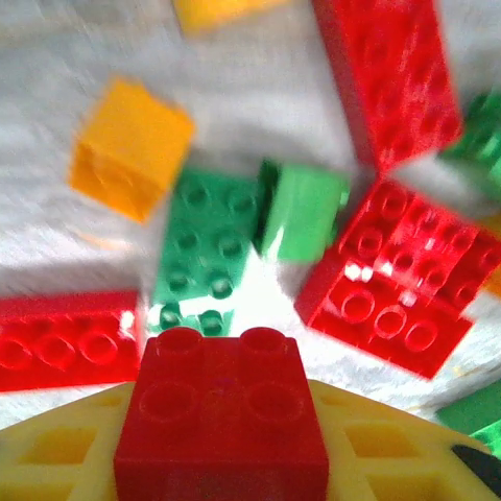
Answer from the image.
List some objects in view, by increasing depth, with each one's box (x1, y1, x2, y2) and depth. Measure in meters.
- orange toy brick: [69, 77, 195, 222], 0.125 m
- green toy brick: [255, 160, 350, 262], 0.134 m
- green toy brick: [150, 166, 262, 335], 0.143 m

